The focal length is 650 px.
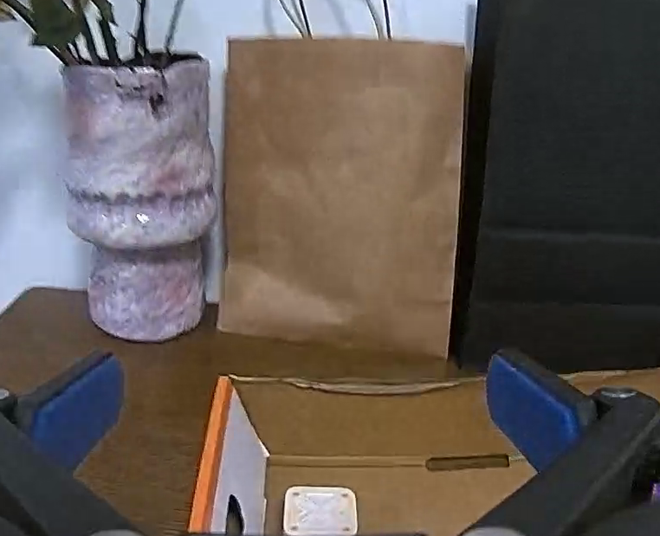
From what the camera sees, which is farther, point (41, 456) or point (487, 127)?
point (487, 127)

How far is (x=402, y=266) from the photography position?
1.773 ft

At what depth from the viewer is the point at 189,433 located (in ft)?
1.454

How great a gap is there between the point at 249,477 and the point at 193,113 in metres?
0.284

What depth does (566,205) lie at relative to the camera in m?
0.487

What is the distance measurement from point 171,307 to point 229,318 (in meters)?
0.055

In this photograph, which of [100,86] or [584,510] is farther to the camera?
[100,86]

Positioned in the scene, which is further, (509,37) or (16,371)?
(16,371)

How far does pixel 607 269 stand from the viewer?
1.648ft

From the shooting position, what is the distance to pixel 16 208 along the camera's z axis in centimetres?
63.3

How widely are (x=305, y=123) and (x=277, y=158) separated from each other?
0.039m

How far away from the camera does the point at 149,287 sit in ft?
1.759

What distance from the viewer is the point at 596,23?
43.6 cm

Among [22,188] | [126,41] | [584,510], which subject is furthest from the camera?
[22,188]

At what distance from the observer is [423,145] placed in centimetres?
51.6

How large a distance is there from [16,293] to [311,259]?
1.175ft

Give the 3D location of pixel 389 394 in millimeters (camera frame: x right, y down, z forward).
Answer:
(37, 79, 399)

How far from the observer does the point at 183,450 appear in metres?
0.424

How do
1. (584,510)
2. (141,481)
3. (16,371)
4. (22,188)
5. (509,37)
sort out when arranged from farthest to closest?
(22,188), (16,371), (509,37), (141,481), (584,510)

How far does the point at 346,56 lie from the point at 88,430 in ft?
1.450

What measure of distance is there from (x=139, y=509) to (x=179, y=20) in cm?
41.7

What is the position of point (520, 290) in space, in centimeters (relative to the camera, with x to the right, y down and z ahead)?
(15.5, 2.0, 51.5)

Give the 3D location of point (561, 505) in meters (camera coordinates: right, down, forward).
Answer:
(0.027, 0.028, 0.070)
